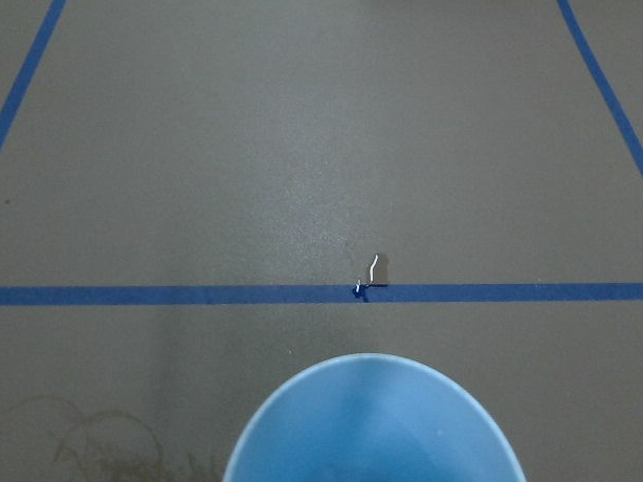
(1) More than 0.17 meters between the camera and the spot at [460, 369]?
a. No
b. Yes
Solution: b
